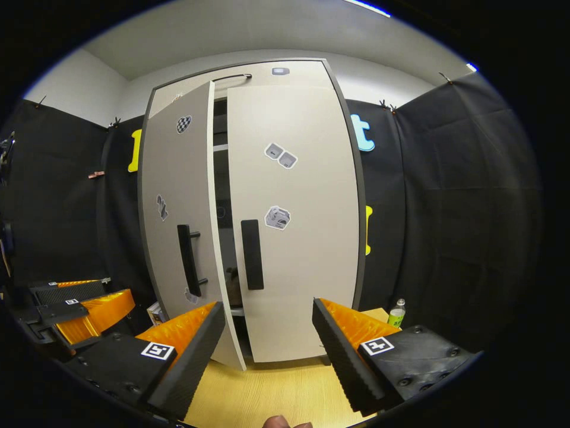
Q1. Which is nearer to the camera, would you say: the spot at pixel (387, 194) or the spot at pixel (357, 148)?
A1. The spot at pixel (357, 148)

Q2. which is nearer, the spot at pixel (374, 120) or the spot at pixel (284, 217)
A2. The spot at pixel (284, 217)

Q3. Q: distance between the spot at pixel (317, 190) and the spot at pixel (265, 281)? [cm] A rough figure will do. Write numbers in words.
A3. Twenty-four centimetres

Q4. Please report the distance between the lens and the spot at pixel (317, 190). [cm] A rough figure will do. Write numbers in words.
A4. Thirty-seven centimetres

Q5. i need the depth for the spot at pixel (234, 104)
[cm] A rough figure will do. Write numbers in words.
A5. Thirty-six centimetres

